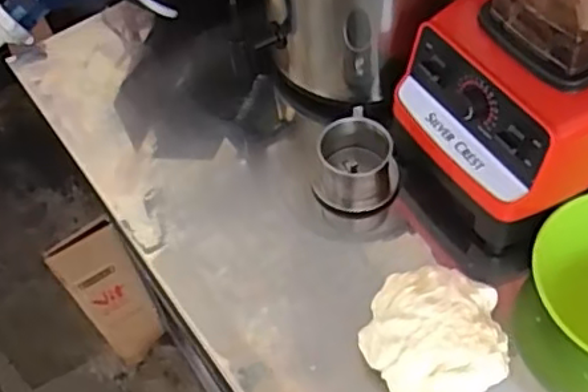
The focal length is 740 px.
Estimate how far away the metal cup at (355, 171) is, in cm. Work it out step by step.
Edges: (356, 111), (356, 218)
Actual span: about 11.0 cm
Apparent span = 218 - 111 = 107 px
Distance from the camera = focal length * actual span / apparent span = 740 * 11.0 / 107 = 76.1 cm
